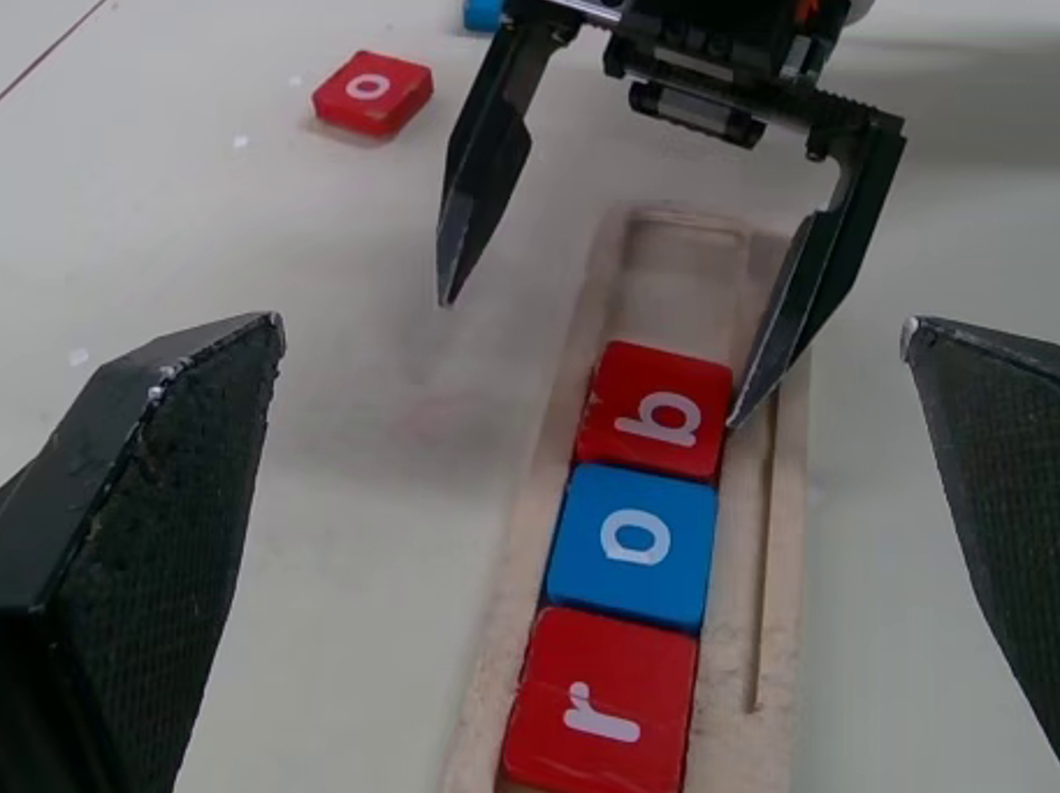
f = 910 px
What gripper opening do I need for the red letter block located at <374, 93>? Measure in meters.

0.033 meters

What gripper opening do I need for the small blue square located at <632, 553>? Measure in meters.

0.032 meters

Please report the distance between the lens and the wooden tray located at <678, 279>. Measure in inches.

9.6 inches

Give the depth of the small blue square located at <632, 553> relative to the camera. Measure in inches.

7.3 inches

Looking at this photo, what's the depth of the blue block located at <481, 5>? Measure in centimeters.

32.7 centimeters

